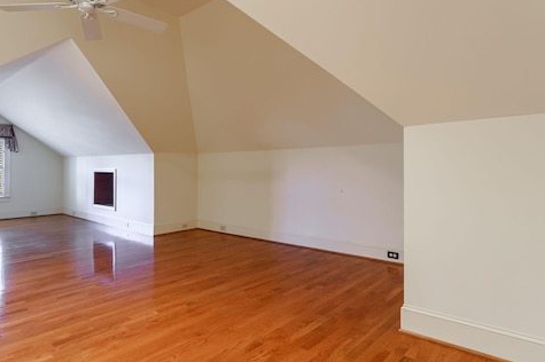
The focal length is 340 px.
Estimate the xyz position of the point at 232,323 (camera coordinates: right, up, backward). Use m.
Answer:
(-0.32, -1.09, -2.65)

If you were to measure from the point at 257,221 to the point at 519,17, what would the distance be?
4.61 meters

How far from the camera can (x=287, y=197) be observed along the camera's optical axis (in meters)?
5.41

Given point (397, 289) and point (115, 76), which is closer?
point (397, 289)

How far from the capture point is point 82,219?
7674mm

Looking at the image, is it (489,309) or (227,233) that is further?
(227,233)

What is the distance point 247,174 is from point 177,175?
1396 millimetres

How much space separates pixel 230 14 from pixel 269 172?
2.65 metres

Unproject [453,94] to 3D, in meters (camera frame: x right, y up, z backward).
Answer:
(1.12, 0.54, -2.20)

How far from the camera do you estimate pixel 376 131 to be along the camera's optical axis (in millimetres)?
4259

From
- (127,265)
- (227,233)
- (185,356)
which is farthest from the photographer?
(227,233)

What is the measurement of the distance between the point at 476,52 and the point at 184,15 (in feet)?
10.7

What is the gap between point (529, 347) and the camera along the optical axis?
2.20m

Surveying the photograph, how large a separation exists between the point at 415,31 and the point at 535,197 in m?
1.24

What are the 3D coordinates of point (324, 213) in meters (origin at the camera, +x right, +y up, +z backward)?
(0.72, -0.46, -5.01)

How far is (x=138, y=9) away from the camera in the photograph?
3685mm

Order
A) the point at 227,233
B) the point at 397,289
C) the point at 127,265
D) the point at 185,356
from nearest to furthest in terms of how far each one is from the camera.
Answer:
the point at 185,356
the point at 397,289
the point at 127,265
the point at 227,233

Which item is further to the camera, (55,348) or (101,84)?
(101,84)

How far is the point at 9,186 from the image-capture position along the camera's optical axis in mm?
7551

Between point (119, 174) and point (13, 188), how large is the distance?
3.24 m

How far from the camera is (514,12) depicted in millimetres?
1637

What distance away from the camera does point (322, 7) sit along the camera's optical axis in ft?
6.22

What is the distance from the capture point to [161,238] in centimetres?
566
